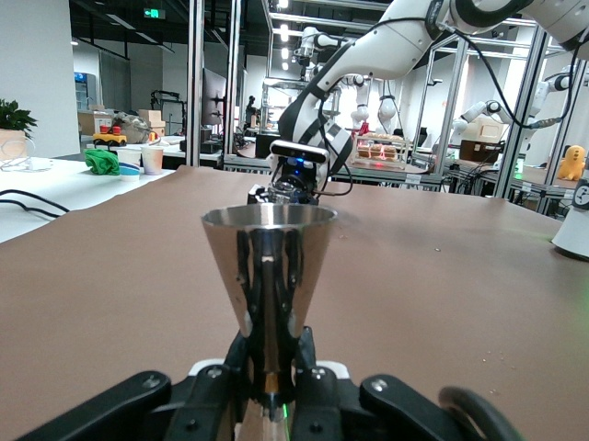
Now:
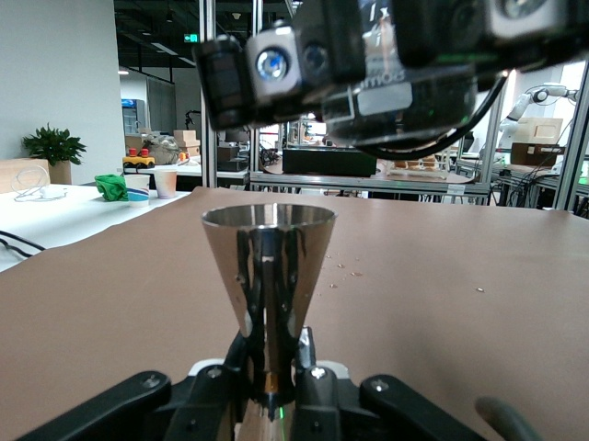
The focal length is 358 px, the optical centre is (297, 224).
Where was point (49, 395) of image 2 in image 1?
[140, 304]
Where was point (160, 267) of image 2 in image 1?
[179, 228]
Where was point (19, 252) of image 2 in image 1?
[44, 212]
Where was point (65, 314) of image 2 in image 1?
[118, 258]
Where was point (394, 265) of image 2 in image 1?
[370, 232]
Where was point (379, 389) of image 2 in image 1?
on the gripper
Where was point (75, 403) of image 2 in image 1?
[162, 309]
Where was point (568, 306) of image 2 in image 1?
[499, 260]
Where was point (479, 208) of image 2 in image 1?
[433, 193]
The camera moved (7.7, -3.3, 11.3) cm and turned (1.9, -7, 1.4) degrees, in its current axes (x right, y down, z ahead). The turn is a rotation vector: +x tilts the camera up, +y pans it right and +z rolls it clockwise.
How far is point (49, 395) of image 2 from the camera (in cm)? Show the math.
In image 1: (140, 304)
Lens distortion: small
Corrected for the turn = (140, 304) rotated by (-1.9, 7, -1.4) degrees = (191, 316)
Shift in x = 191 - 49 = 142 px
Pixels from centre = 191 - 297 = -106 px
Depth = (focal length * move right - pixels from centre * move ahead) / shift = (358 * 7.7 - (-106) * 11.3) / 142 = (2756.6 - (-1197.8)) / 142 = 3954.4 / 142 = 27.8 cm
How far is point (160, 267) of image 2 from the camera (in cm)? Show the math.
In image 1: (179, 228)
Lens distortion: small
Corrected for the turn = (179, 228) rotated by (-1.9, 7, -1.4) degrees = (226, 242)
Shift in x = 226 - 160 = 66 px
Pixels from centre = 226 - 297 = -71 px
Depth = (focal length * move right - pixels from centre * move ahead) / shift = (358 * 7.7 - (-71) * 11.3) / 66 = (2756.6 - (-802.3)) / 66 = 3558.9 / 66 = 53.9 cm
